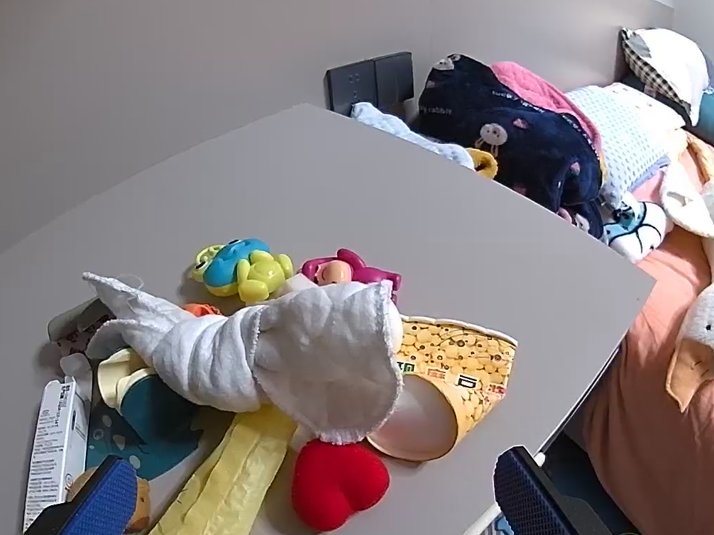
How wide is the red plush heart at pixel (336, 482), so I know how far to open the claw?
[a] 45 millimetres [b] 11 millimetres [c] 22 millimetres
a
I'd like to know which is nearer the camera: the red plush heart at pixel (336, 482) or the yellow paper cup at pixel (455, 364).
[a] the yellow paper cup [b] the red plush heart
b
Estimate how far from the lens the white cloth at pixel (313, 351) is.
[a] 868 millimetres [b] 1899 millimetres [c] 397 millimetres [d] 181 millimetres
d
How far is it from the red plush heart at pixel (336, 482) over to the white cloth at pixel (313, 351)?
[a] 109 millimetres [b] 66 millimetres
b
